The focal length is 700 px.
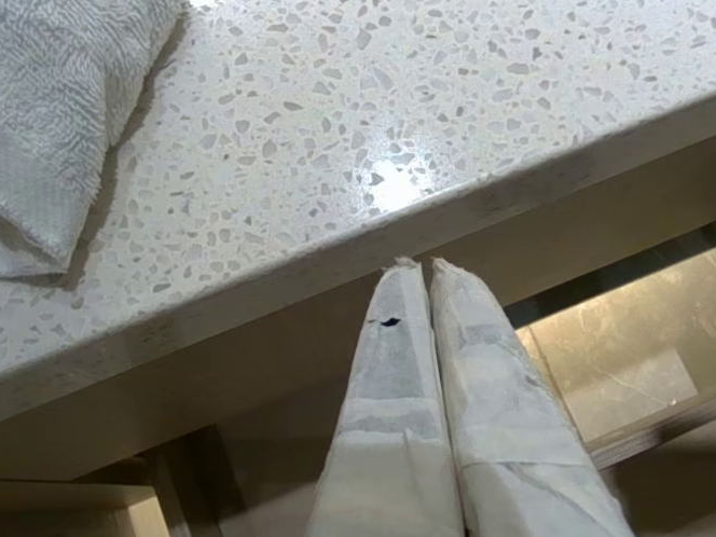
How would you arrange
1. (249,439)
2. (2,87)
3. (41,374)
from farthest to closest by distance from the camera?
(249,439) → (41,374) → (2,87)

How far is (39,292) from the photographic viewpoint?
0.189 m

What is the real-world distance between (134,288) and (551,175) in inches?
4.85

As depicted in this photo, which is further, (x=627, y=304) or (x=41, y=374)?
(x=627, y=304)

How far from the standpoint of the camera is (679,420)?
2.044 ft

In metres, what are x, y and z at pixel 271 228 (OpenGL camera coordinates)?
(-0.024, 0.011, -0.194)

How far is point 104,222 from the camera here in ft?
0.641

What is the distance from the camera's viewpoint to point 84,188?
0.176 metres

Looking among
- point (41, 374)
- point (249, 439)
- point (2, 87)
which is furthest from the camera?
point (249, 439)

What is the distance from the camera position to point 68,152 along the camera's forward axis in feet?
0.569

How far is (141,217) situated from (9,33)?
0.055 meters

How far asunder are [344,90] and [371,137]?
1.7 cm

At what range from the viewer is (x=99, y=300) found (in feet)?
0.622

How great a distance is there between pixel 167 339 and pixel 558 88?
0.441ft

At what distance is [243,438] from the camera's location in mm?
734

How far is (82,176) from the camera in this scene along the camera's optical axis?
17.6cm

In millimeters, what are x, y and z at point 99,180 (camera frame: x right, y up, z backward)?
(-74, 24, -199)

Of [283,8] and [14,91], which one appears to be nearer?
[14,91]

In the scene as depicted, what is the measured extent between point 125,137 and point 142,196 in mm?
19

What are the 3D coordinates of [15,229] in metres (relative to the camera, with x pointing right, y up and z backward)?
(-0.089, 0.010, -0.180)

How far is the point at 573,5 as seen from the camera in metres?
0.207
